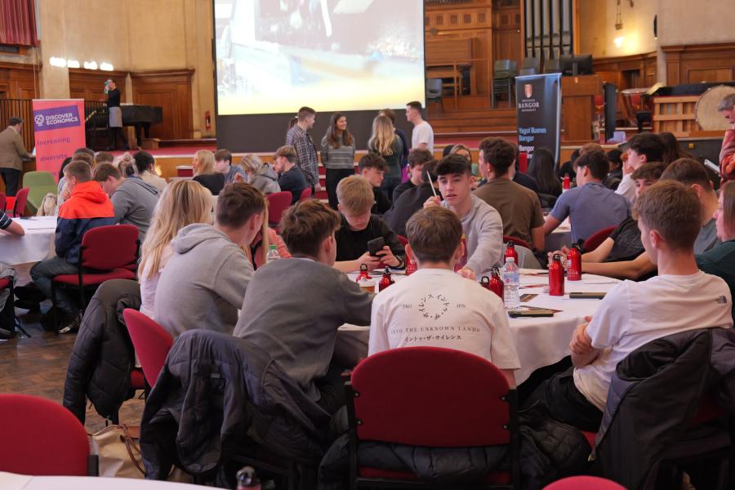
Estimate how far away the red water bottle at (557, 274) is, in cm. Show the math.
Edge pixels: (556, 252), (556, 296)
Physical size ≈ 18.1 cm
Apparent size = 296 - 252 = 44 px
Focal length ≈ 880 px
Distance from the camera = focal length * physical size / apparent size = 880 * 18.1 / 44 = 362.0 cm
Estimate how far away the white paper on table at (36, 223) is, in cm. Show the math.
Edge pixels: (17, 222), (56, 218)
Physical size ≈ 32.5 cm
Apparent size = sqrt((56 - 17)^2 + (222 - 218)^2) = 39 px
Distance from the camera = focal length * physical size / apparent size = 880 * 32.5 / 39 = 733.3 cm
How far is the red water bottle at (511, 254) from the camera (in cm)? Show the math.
Edge pixels: (504, 244), (518, 265)
Physical size ≈ 12.1 cm
Apparent size = sqrt((518 - 504)^2 + (265 - 244)^2) = 25 px
Distance from the camera = focal length * physical size / apparent size = 880 * 12.1 / 25 = 425.9 cm
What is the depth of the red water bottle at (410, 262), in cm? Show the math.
Edge pixels: (409, 247), (408, 275)
Physical size ≈ 13.1 cm
Apparent size = sqrt((409 - 408)^2 + (275 - 247)^2) = 28 px
Distance from the camera = focal length * physical size / apparent size = 880 * 13.1 / 28 = 411.7 cm
